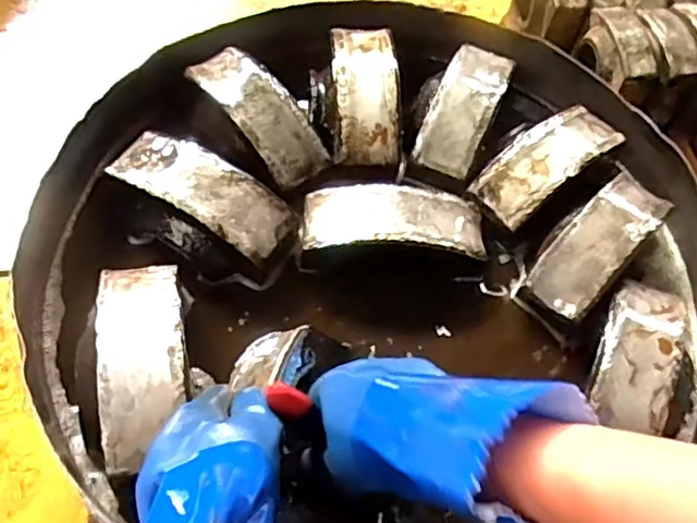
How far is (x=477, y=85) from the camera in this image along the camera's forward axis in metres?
0.646

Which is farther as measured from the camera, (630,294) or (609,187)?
(609,187)

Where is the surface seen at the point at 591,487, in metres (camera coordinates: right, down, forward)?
(0.113, 0.104, 0.304)

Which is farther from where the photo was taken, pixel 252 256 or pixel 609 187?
pixel 609 187

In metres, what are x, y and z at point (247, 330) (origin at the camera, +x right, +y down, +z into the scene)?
(-0.085, 0.058, 0.565)

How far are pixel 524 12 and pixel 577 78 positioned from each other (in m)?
0.594

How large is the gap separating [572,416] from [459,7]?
1.183 m

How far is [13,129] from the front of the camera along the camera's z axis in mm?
1140

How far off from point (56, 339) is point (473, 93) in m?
0.433

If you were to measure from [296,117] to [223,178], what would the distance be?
9.5 centimetres

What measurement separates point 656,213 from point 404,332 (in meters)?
0.255

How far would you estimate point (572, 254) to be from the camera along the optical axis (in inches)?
22.22

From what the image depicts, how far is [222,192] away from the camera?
559 mm

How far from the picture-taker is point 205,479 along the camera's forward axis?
35.8 centimetres

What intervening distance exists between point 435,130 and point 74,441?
0.406 meters

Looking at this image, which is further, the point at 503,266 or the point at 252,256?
the point at 503,266

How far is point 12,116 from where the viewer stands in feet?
3.786

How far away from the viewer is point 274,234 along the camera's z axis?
565 mm

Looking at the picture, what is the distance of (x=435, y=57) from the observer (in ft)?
2.326

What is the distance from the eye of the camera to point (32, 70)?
121.0cm

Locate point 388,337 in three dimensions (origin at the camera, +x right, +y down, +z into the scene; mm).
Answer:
(34, 65, 568)
